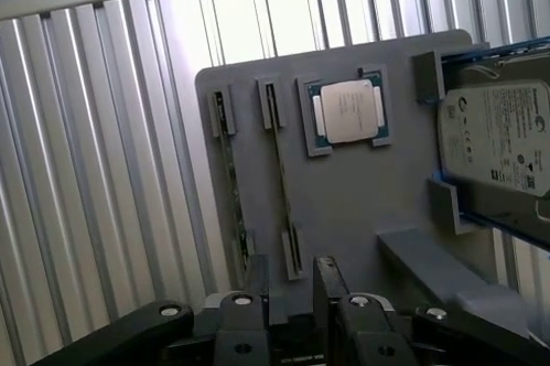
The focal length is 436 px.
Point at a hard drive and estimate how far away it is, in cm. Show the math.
Position in the image: (515, 151)
Edges: (520, 46), (525, 237)
Size in pixels = √((525 - 520)² + (237 - 46)²) = 191 px
True size ≈ 10.4 cm
Depth = focal length · true size / size in pixels = 436 · 10.4 / 191 = 23.7 cm
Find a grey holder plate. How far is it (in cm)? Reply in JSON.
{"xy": [344, 206], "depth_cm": 32.9}
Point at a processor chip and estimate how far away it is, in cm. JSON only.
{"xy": [346, 110], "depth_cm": 31.0}
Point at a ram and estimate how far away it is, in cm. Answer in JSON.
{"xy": [231, 184], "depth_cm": 32.8}
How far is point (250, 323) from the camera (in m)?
0.096
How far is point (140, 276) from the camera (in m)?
0.340
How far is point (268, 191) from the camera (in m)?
0.328
